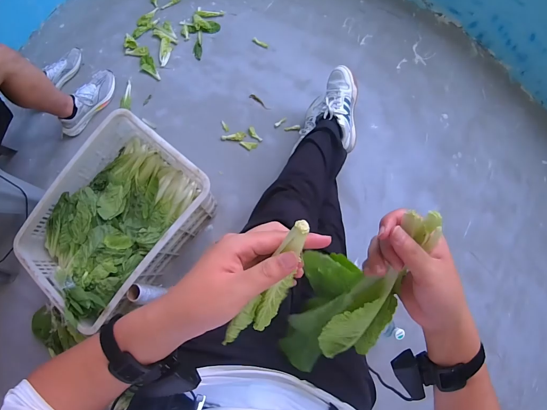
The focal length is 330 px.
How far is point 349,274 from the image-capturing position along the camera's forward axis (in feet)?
1.258

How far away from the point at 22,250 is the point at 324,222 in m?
0.834

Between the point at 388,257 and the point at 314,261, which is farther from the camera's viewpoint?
the point at 314,261

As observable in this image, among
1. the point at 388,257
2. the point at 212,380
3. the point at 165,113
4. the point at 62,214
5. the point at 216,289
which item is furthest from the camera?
the point at 165,113

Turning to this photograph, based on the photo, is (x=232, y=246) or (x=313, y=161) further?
(x=313, y=161)

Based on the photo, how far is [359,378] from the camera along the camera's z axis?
489mm

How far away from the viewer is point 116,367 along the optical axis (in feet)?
0.855

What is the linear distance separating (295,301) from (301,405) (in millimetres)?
231

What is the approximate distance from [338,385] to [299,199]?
0.385 meters

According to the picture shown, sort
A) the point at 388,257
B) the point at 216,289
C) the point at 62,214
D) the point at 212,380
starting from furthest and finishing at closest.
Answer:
the point at 62,214 → the point at 212,380 → the point at 388,257 → the point at 216,289

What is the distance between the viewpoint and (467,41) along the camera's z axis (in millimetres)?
1341

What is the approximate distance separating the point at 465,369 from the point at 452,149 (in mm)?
1146

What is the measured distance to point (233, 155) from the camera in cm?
111.2

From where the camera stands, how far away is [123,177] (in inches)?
34.92

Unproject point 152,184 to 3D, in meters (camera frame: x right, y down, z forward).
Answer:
(-0.352, -0.059, 0.911)

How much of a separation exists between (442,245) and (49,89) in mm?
1004

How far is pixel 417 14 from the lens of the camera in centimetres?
133.3

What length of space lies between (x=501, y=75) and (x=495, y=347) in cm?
136.7

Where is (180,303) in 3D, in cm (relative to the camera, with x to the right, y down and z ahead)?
(-7.6, 8.2, 25.7)

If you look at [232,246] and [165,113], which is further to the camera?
[165,113]

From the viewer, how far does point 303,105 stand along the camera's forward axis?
1172 mm

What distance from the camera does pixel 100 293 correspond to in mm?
751

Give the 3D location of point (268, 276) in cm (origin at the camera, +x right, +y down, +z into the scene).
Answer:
(-0.4, 5.7, 26.0)
